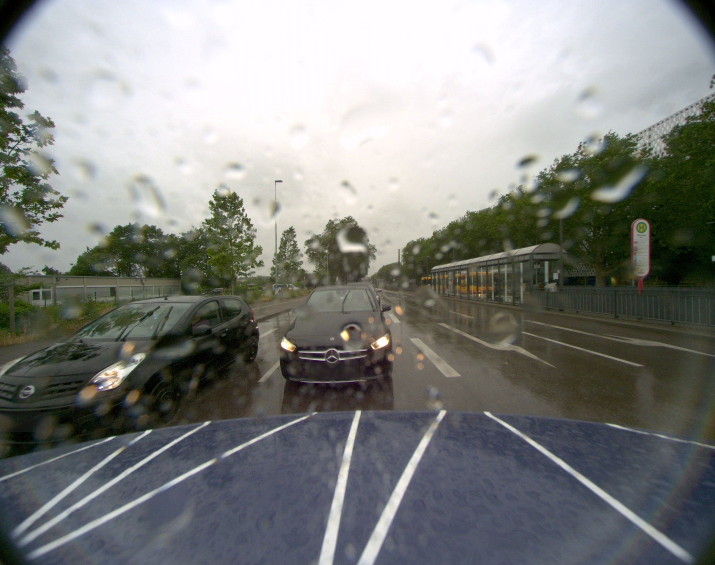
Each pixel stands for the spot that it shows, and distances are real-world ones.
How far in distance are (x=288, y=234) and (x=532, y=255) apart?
83.3 feet

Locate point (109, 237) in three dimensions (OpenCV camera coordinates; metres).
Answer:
(-53.31, -10.10, 53.57)

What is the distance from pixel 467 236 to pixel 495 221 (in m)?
15.4

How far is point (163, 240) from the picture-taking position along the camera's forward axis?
5662 cm

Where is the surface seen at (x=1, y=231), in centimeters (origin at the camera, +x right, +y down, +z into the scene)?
(-948, -141, 665)

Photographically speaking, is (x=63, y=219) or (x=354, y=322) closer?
(x=354, y=322)

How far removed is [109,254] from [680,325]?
77840mm

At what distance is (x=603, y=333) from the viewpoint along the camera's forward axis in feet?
28.0

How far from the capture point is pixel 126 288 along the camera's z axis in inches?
1672

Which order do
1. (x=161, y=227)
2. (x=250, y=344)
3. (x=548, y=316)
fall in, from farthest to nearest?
(x=161, y=227) > (x=548, y=316) > (x=250, y=344)

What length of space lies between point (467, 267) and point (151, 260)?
64.8m

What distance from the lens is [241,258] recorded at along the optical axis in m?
18.2

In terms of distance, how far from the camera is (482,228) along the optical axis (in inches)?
2008

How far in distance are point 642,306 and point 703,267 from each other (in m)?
48.9

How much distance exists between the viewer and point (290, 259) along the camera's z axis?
30621 millimetres

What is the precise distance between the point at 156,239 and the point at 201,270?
67.4ft

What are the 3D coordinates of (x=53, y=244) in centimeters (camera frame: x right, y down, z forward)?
(-974, -130, 801)

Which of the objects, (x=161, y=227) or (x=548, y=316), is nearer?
(x=548, y=316)

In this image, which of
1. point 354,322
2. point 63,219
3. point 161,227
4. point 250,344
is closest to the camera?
point 354,322

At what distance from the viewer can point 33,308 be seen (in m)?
16.3

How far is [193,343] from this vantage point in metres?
3.81

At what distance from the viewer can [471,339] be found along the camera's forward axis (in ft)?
23.5

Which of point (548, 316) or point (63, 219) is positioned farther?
point (548, 316)
